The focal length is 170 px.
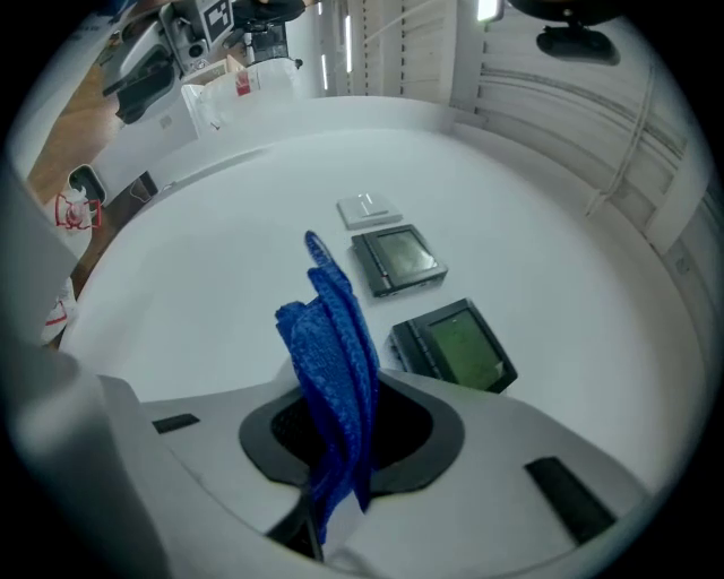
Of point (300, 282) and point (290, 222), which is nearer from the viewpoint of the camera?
point (300, 282)

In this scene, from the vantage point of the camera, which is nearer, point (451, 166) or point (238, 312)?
point (238, 312)

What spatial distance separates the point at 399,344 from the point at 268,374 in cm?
10.4

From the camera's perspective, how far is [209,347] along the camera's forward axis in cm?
12.3

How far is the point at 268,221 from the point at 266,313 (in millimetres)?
177

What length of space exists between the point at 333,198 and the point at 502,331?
0.31 meters

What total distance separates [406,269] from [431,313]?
0.05 m

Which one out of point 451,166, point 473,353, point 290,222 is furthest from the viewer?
point 451,166

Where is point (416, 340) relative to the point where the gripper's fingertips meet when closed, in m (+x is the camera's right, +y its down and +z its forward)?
(0.049, -0.011, 0.019)

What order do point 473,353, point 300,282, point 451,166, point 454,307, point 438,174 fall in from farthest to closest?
point 451,166, point 438,174, point 300,282, point 454,307, point 473,353

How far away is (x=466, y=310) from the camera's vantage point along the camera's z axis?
13.9cm

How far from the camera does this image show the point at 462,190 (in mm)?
317

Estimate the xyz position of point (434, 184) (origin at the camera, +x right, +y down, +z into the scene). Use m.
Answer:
(0.158, -0.223, 0.324)

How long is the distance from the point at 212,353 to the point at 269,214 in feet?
0.77

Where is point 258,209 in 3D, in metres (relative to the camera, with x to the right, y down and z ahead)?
(-0.194, -0.144, 0.274)

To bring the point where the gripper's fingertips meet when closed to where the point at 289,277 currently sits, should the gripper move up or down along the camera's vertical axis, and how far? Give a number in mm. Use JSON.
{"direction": "up", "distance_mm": 63}

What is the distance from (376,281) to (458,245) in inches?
5.10

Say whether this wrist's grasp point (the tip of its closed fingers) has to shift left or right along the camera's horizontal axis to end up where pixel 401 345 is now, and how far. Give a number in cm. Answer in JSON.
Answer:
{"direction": "right", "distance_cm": 3.6}

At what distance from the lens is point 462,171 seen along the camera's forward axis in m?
0.41

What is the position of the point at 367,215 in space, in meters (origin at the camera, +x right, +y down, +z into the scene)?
(0.007, -0.103, 0.236)

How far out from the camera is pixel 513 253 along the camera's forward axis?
19.5 cm

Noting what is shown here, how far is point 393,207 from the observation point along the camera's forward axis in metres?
0.25

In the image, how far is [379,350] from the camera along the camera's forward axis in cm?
12.6

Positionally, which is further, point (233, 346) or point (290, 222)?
point (290, 222)

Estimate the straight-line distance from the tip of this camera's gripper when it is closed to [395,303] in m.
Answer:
0.07

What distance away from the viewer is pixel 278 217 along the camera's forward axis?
9.90 inches

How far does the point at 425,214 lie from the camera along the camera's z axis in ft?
0.82
